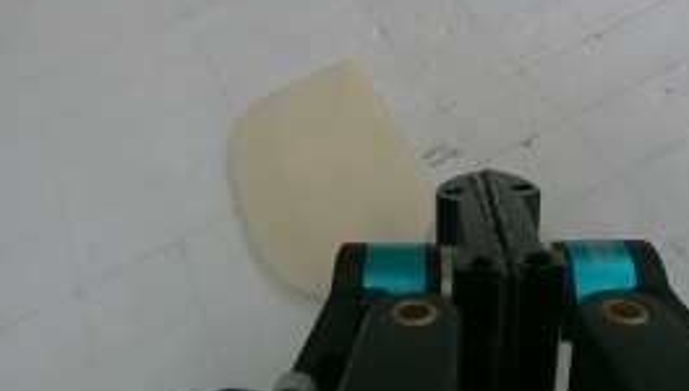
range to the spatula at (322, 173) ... 14.0 centimeters.
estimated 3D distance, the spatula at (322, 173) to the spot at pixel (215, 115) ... 3.8 centimeters.
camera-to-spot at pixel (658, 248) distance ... 10.9 centimeters.
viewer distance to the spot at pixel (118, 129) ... 16.4 centimeters.
